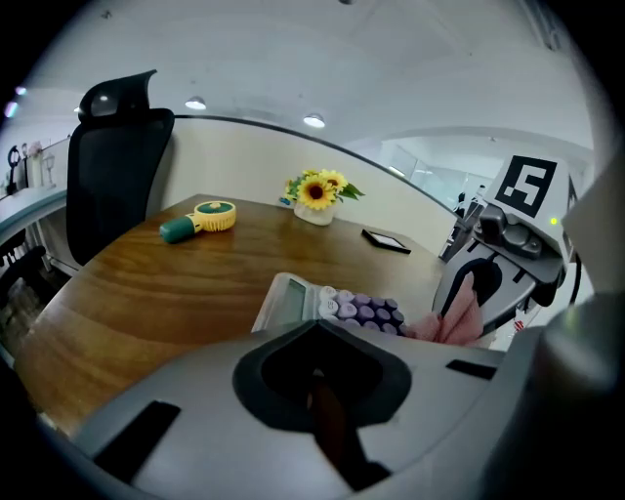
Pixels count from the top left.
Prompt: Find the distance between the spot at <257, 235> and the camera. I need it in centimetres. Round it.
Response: 29 centimetres.

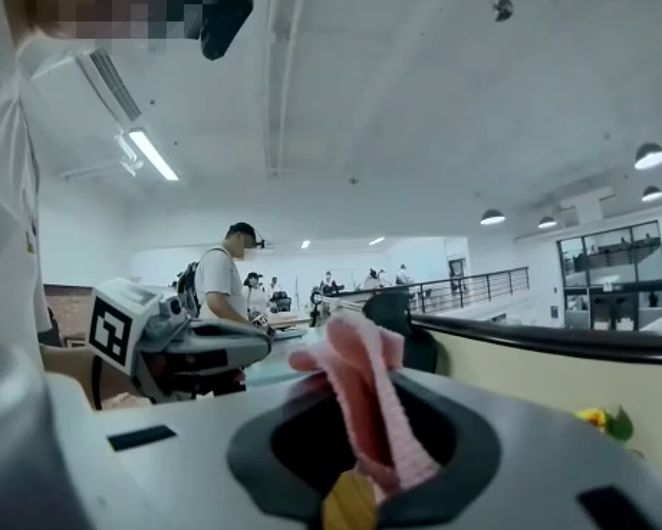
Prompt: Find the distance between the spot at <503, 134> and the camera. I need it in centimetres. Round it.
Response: 256 centimetres.

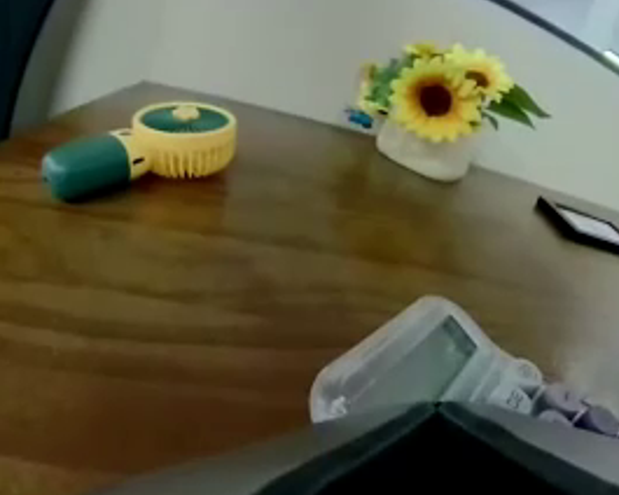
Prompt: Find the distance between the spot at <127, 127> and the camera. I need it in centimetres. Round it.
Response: 35 centimetres.

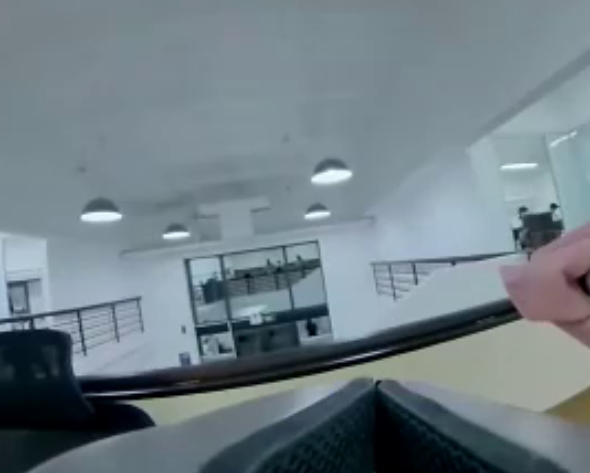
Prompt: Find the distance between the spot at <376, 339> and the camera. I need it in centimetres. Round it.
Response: 73 centimetres.

